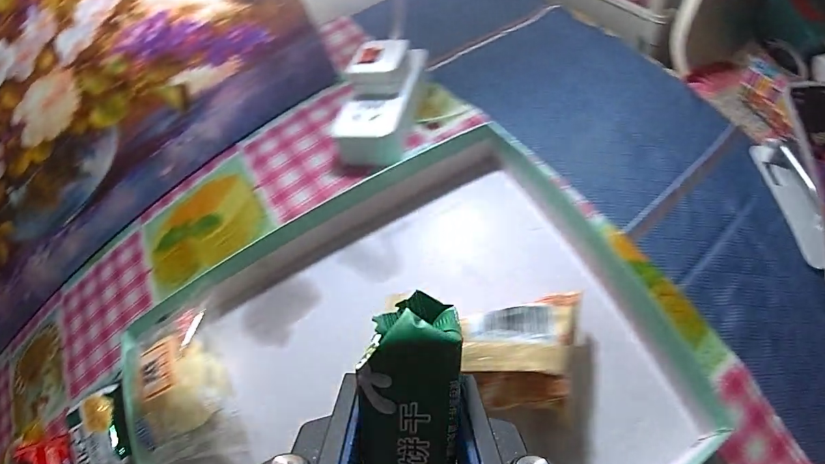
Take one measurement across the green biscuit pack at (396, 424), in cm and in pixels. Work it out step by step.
Real size ≈ 2.3 cm
Edge pixels: (359, 423), (454, 428)
Size in pixels = √((454 - 359)² + (428 - 423)²) = 95 px
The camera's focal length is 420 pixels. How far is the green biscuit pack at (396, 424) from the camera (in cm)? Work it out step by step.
Distance from the camera = focal length · real size / size in pixels = 420 · 2.3 / 95 = 10.2 cm
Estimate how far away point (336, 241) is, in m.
0.273
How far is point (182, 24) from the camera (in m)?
0.270
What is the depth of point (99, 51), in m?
0.245
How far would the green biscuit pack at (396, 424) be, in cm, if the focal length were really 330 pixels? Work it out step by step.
Distance from the camera = focal length · real size / size in pixels = 330 · 2.3 / 95 = 8.0 cm
